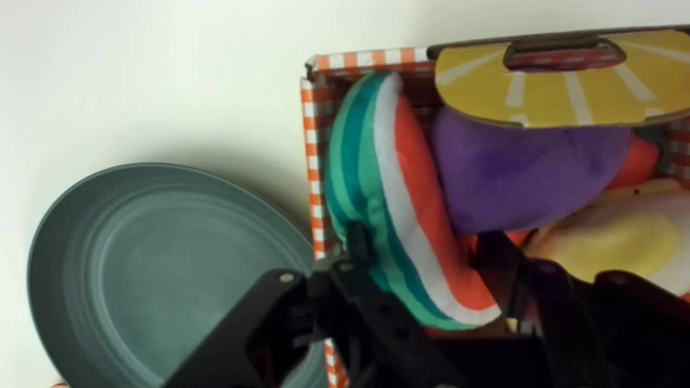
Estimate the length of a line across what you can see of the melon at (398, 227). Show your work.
Real size ≈ 9.9 cm
Edge pixels: (344, 101), (442, 329)
Size in the image = sqrt((442 - 344)^2 + (329 - 101)^2) = 248 px
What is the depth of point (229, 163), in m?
0.282
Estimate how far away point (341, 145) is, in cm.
14.4
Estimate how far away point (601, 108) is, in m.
0.111
